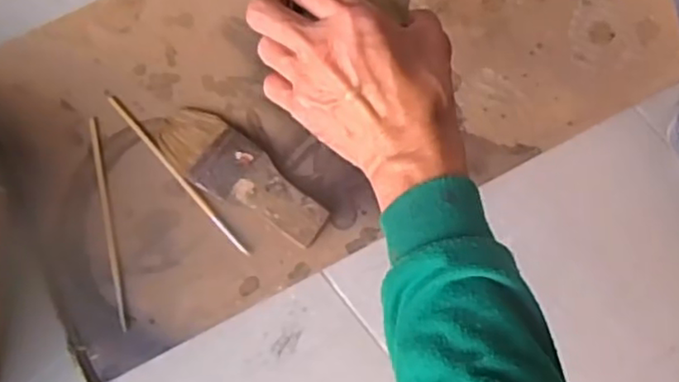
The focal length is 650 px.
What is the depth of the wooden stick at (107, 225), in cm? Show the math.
Edges: (92, 117), (125, 332)
Actual size ~ 17.5 cm
Size in the image = sqrt((125 - 92)**2 + (332 - 117)**2) = 218 px
Distance from the camera = focal length * actual size / size in the image = 650 * 17.5 / 218 = 52.2 cm
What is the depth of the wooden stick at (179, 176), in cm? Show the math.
Edges: (107, 94), (248, 256)
Actual size ~ 17.4 cm
Size in the image = sqrt((248 - 107)**2 + (256 - 94)**2) = 215 px
Distance from the camera = focal length * actual size / size in the image = 650 * 17.4 / 215 = 52.6 cm
